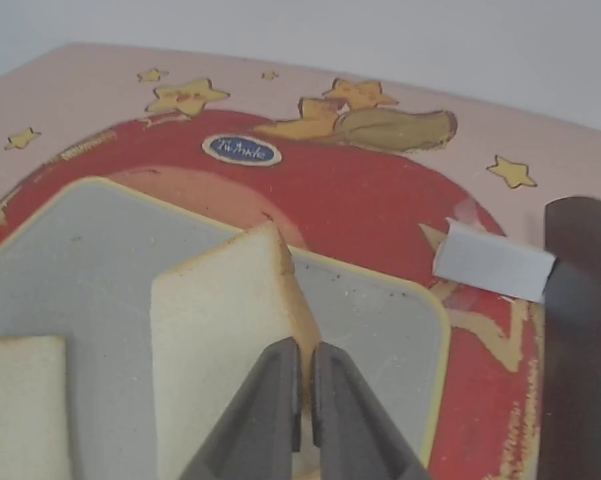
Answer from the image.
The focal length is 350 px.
Which is nearer in depth, the grey cutting board at [69, 248] or the spot at [468, 194]?
(A) the grey cutting board at [69, 248] (B) the spot at [468, 194]
A
need distance the small white card at [495, 261] to the grey cutting board at [69, 248]
(A) 15.9 cm (B) 24.0 cm
B
How much distance separates the camera from the spot at [402, 228]?
(A) 10.8 cm (B) 20.8 cm
B
Does the spot at [562, 150] lie beyond 62 cm of the camera?
(A) No (B) Yes
A
Compare the spot at [322, 101] with the small white card at [495, 261]: which one is closer to the camera?
(A) the spot at [322, 101] (B) the small white card at [495, 261]
B
Guess how far the spot at [148, 388] is from the lens.
(A) 21.5 cm (B) 14.3 cm
B
